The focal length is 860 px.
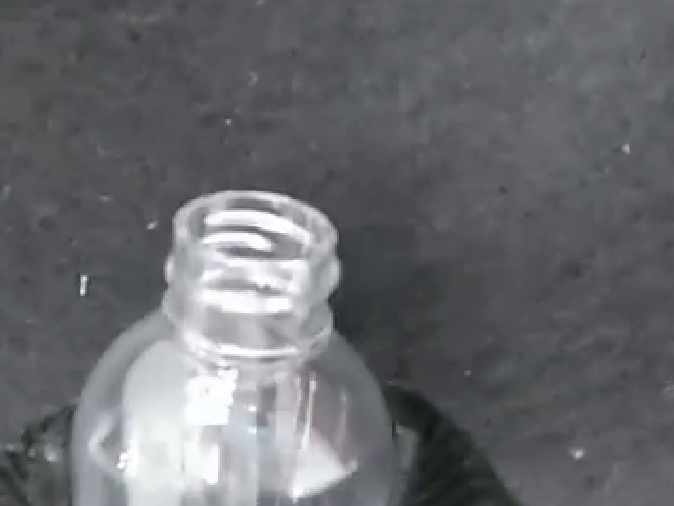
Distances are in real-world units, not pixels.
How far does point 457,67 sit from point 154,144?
0.126 feet

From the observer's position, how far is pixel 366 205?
11.5cm

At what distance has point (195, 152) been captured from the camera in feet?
0.362

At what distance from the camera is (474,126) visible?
11.0 cm

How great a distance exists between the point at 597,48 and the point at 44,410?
92mm

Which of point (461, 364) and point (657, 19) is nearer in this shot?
point (657, 19)

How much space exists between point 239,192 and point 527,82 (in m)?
0.037

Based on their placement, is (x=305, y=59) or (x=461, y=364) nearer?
(x=305, y=59)

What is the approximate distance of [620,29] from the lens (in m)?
0.106

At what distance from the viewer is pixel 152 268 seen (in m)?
0.118

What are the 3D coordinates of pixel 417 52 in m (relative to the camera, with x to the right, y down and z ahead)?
(0.009, -0.024, 0.106)

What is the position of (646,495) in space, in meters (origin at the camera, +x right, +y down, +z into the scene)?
(0.049, 0.039, 0.140)

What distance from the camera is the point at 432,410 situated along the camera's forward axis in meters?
0.124

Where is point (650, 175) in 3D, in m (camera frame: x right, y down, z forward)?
(0.039, -0.010, 0.114)

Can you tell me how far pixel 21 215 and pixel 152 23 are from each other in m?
0.032

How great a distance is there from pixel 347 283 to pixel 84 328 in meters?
0.039

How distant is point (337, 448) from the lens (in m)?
0.111

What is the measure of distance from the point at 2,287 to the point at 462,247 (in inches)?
2.54

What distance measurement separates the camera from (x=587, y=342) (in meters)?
0.126

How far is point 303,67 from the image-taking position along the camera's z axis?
10.6 centimetres
